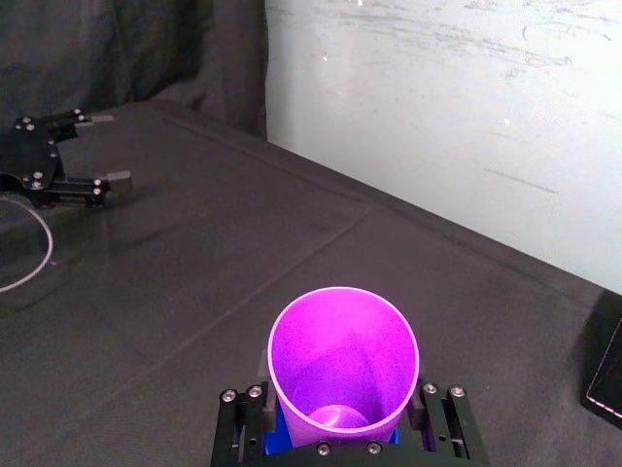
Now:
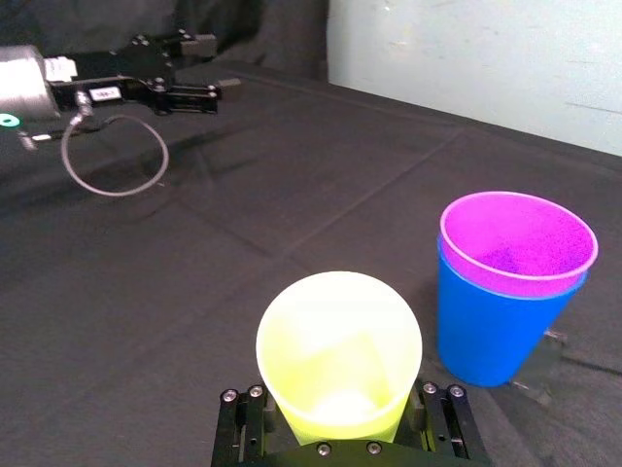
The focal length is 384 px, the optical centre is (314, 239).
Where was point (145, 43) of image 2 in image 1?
[30, 127]
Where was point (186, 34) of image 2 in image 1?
[81, 115]
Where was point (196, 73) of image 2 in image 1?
[125, 115]
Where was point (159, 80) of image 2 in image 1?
[38, 175]
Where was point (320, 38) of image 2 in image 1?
[258, 84]
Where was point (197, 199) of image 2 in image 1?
[90, 283]
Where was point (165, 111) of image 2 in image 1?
[46, 205]
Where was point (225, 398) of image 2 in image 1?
on the gripper
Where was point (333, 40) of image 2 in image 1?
[276, 81]
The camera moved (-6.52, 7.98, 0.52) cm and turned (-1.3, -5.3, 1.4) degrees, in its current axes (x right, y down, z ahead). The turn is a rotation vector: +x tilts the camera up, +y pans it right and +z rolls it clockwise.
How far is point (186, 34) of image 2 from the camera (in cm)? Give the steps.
Same point in image 1: (81, 115)
Lens distortion: small
Without the rotation = (81, 115) rotated by (1.3, 5.3, -1.4) degrees = (123, 117)
Shift in y = 117 - 34 = 83 px
Pixels from centre = 117 - 239 = -122 px
Depth = (focal length * move down - pixels from centre * move ahead) / shift = (384 * 7.98 - (-122) * 0.52) / 83 = (3064.32 - (-63.44)) / 83 = 3127.76 / 83 = 37.7 cm
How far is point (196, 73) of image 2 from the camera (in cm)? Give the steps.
Same point in image 1: (125, 115)
Lens distortion: small
Without the rotation = (125, 115) rotated by (1.3, 5.3, -1.4) degrees = (163, 115)
Shift in y = 115 - 73 = 42 px
Pixels from centre = 115 - 239 = -124 px
Depth = (focal length * move down - pixels from centre * move ahead) / shift = (384 * 7.98 - (-124) * 0.52) / 42 = (3064.32 - (-64.48)) / 42 = 3128.8 / 42 = 74.5 cm
